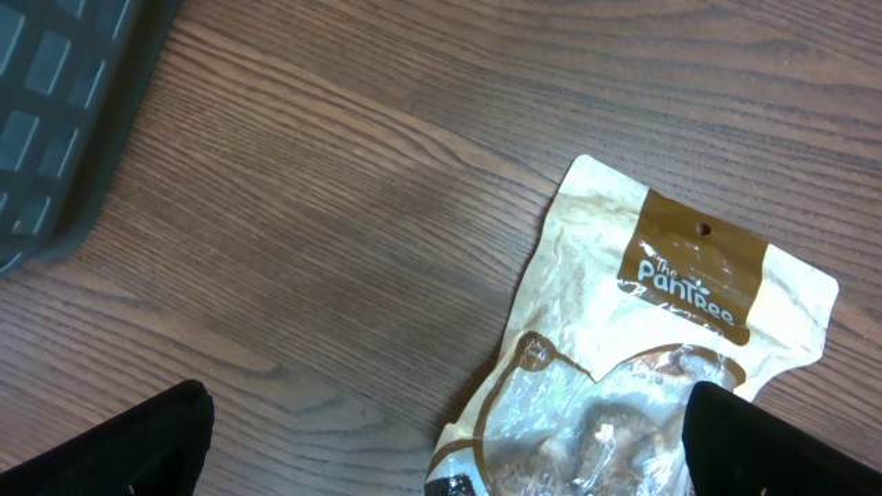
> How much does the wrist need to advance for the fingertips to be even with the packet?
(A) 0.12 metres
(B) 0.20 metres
A
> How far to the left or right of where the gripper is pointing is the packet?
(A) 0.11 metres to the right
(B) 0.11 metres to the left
A
